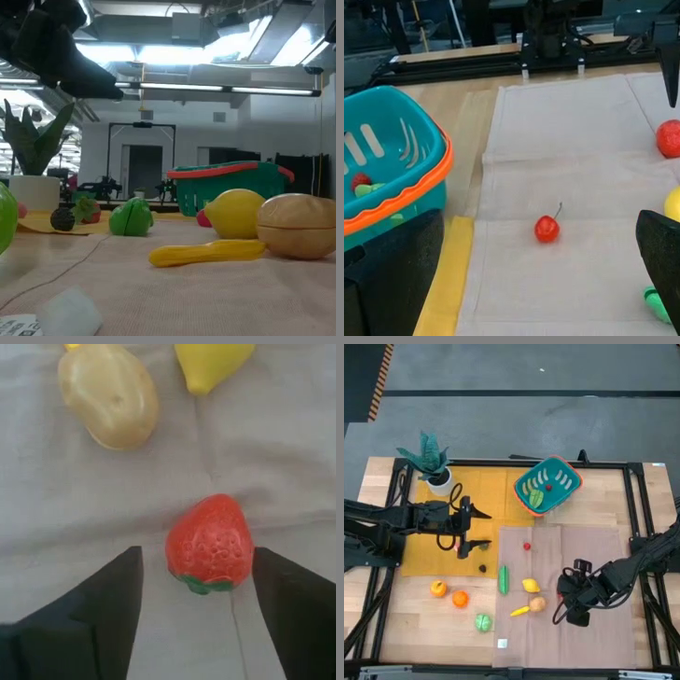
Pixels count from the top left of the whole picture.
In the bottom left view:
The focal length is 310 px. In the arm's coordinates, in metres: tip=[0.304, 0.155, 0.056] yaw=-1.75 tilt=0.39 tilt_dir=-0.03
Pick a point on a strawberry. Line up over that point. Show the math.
Strawberry: at (211, 544)
Spot straight below the gripper: (201, 553)
Gap right in the image ~ 0.004 m
Gap up in the image ~ 0.005 m
Image right, in the arm's axes = (cos(yaw), sin(yaw)) = (cos(-1.75), sin(-1.75)) = (-0.178, -0.984)
Image up, in the arm's axes = (-sin(yaw), cos(yaw)) = (0.984, -0.178)
Move = gap right * image right + gap up * image up = 0.004 * (-0.178, -0.984) + 0.005 * (0.984, -0.178) = (0.004, -0.005) m
Goal = tip + move = (0.304, 0.155) + (0.004, -0.005) = (0.308, 0.150) m
Distance to move = sqrt(0.004**2 + (-0.005)**2) = 0.006 m
Lined up already (within 0.02 m)? 0.006 < 0.02, so yes
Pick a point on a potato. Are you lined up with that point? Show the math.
Potato: at (108, 394)
Spot straight below the gripper: (201, 553)
Gap right in the image ~ -0.044 m
Gap up in the image ~ 0.075 m
Image right, in the arm's axes = (cos(yaw), sin(yaw)) = (cos(-1.75), sin(-1.75)) = (-0.178, -0.984)
Image up, in the arm's axes = (-sin(yaw), cos(yaw)) = (0.984, -0.178)
Move = gap right * image right + gap up * image up = -0.044 * (-0.178, -0.984) + 0.075 * (0.984, -0.178) = (0.082, 0.030) m
Goal = tip + move = (0.304, 0.155) + (0.082, 0.030) = (0.386, 0.185) m
Distance to move = sqrt(0.082**2 + 0.030**2) = 0.087 m
Lined up (within 0.02 m)? 0.087 >= 0.02, so no
